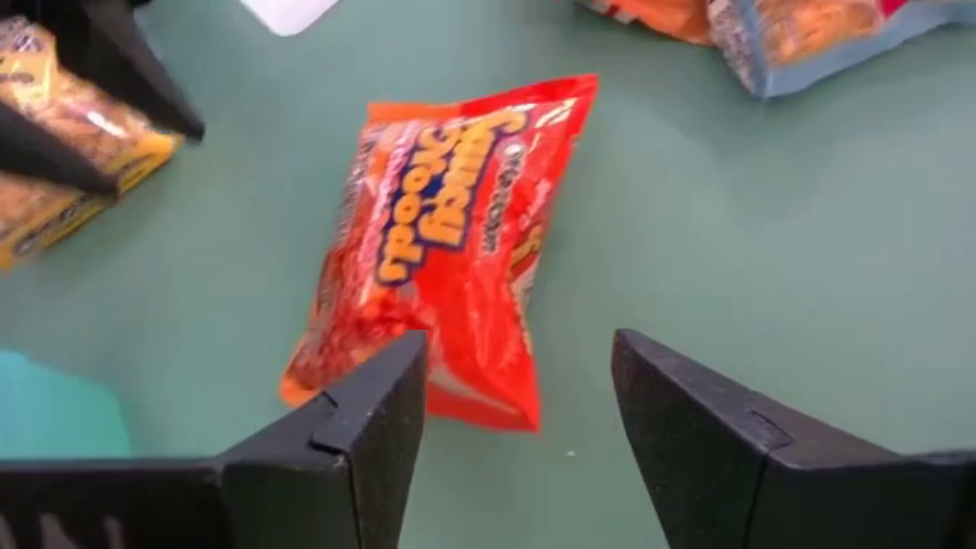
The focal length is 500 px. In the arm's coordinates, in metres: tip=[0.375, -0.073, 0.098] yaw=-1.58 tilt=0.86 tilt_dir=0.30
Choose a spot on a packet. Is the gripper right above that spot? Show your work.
Packet: at (459, 166)
Going straight down, the gripper lands at: (598, 426)
Gap right in the picture: about -0.038 m
Gap up in the picture: about 0.095 m
Picture right, in the arm's axes = (cos(yaw), sin(yaw)) = (cos(-1.58), sin(-1.58)) = (-0.009, -1.000)
Picture up, in the arm's axes = (-sin(yaw), cos(yaw)) = (1.000, -0.009)
Move = gap right * picture right + gap up * picture up = -0.038 * (-0.009, -1.000) + 0.095 * (1.000, -0.009) = (0.095, 0.037) m
Goal = tip + move = (0.375, -0.073) + (0.095, 0.037) = (0.470, -0.036) m
Distance to move = sqrt(0.095^2 + 0.037^2) = 0.102 m
Lined up (within 0.02 m)? 0.102 >= 0.02, so no
